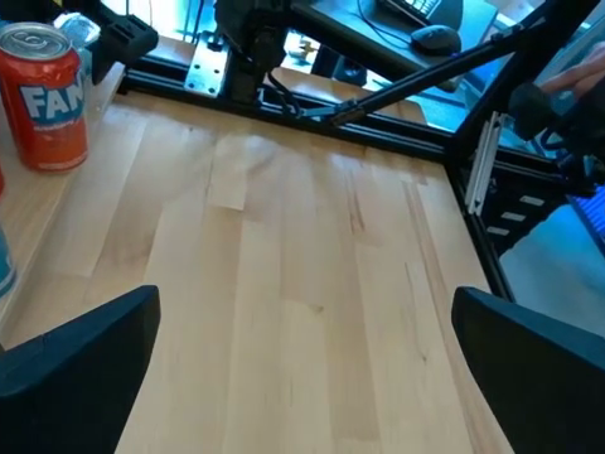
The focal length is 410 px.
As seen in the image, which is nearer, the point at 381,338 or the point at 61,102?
the point at 61,102

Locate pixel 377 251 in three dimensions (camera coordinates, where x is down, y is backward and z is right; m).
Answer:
(0.031, -0.519, 0.092)

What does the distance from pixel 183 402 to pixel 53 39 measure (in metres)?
0.316

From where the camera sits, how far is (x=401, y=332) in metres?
0.451

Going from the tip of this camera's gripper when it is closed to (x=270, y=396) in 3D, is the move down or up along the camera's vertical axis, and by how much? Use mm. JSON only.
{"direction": "down", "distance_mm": 130}

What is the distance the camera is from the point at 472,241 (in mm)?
593

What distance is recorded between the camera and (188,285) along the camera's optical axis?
400 mm

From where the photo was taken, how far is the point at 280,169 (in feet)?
1.826

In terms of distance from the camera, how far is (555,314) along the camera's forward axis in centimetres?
181.6

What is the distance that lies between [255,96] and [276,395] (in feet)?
1.370

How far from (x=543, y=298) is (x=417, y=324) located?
168.0cm

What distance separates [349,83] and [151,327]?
72.7cm

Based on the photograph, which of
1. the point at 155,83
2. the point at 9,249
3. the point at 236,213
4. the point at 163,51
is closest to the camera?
the point at 9,249

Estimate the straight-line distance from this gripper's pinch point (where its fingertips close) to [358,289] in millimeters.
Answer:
369

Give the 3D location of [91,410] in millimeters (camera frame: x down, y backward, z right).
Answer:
(33, -70, -38)

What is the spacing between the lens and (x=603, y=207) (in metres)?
2.334

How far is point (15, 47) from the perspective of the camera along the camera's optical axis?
29.6cm

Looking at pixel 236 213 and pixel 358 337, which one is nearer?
pixel 358 337

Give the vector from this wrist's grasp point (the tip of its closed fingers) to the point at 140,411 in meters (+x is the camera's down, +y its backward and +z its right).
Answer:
(0.128, -0.205, -0.131)

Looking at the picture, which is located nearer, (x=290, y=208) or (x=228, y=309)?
(x=228, y=309)

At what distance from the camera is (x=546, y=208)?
772 mm

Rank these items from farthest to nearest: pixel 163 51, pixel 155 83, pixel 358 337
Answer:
pixel 163 51, pixel 155 83, pixel 358 337

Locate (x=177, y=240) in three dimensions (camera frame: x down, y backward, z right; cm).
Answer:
(1.4, -42.9, -13.5)

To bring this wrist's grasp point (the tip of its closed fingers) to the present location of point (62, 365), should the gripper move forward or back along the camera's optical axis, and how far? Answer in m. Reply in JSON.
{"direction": "back", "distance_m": 0.048}

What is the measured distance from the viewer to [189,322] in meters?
0.376

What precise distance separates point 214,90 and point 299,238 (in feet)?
0.881

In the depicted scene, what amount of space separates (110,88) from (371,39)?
49.6 cm
